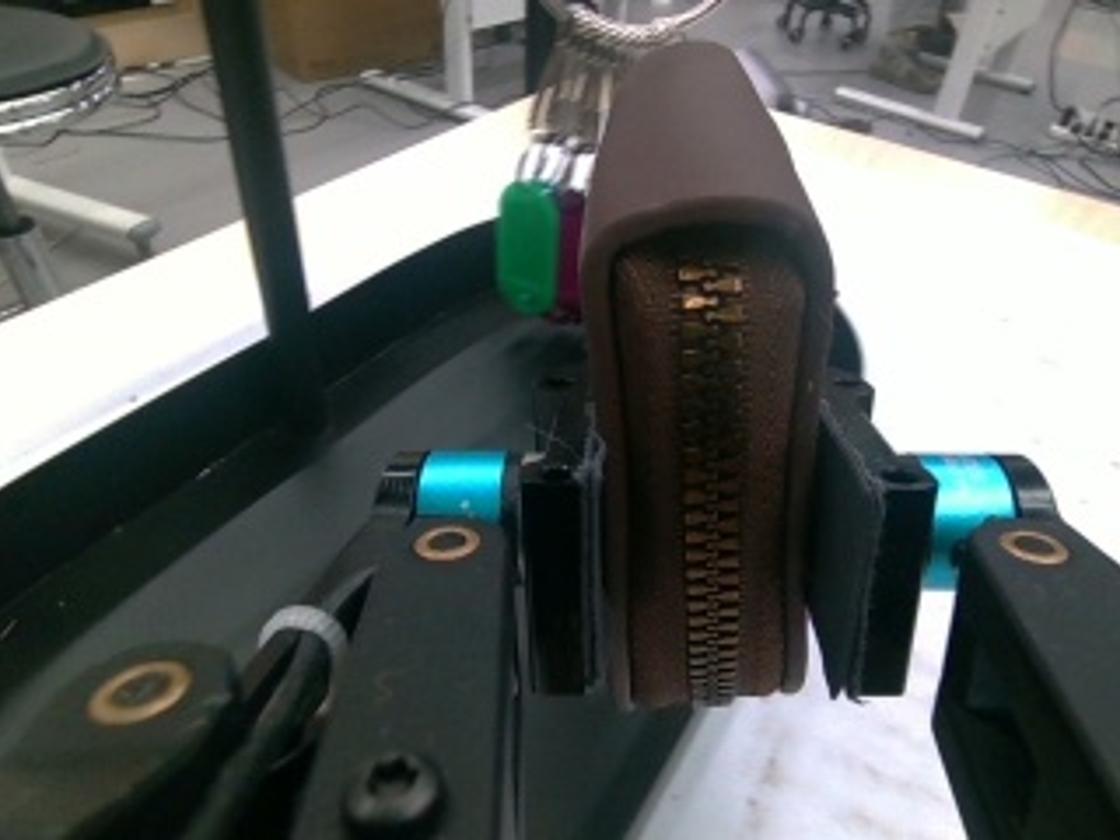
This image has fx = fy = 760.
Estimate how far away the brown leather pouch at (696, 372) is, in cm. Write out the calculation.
Actual size ≈ 2.5 cm
Opposite edges: (592, 379), (823, 365)
Size in pixels = √((823 - 592)² + (379 - 365)²) = 231 px
Depth = focal length × actual size / size in pixels = 760 × 2.5 / 231 = 8.2 cm
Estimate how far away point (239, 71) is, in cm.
16.2
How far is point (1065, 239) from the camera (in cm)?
39.3
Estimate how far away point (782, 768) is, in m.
0.168
